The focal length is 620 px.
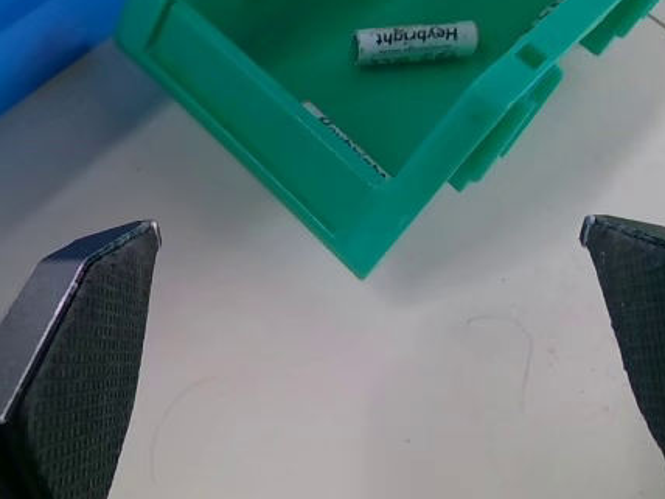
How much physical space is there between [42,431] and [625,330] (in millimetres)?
81

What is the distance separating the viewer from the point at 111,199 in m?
0.210

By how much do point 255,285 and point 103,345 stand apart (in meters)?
0.131

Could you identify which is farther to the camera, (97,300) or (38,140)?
(38,140)

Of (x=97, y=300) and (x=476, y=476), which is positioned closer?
(x=97, y=300)

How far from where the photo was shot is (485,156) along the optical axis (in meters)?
0.206

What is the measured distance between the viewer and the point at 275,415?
0.194 m

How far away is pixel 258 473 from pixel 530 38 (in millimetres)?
148

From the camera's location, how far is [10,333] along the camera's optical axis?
0.065 meters

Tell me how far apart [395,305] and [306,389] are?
0.135ft

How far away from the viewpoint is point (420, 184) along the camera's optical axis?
0.568ft

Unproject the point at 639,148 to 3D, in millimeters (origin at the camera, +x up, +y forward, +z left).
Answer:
(41, 251, -122)

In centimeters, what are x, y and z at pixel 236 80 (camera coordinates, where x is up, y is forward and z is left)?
(5.4, 19.0, 3.0)

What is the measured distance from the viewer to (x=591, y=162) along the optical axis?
0.803ft

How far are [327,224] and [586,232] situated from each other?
96 mm

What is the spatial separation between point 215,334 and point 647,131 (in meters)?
0.190

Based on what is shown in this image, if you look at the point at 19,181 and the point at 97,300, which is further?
the point at 19,181

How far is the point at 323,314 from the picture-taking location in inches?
8.18

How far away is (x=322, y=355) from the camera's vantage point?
20.3cm

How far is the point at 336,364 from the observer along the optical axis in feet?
0.665

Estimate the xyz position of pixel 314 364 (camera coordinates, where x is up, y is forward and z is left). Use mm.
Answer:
(-37, 202, 6)
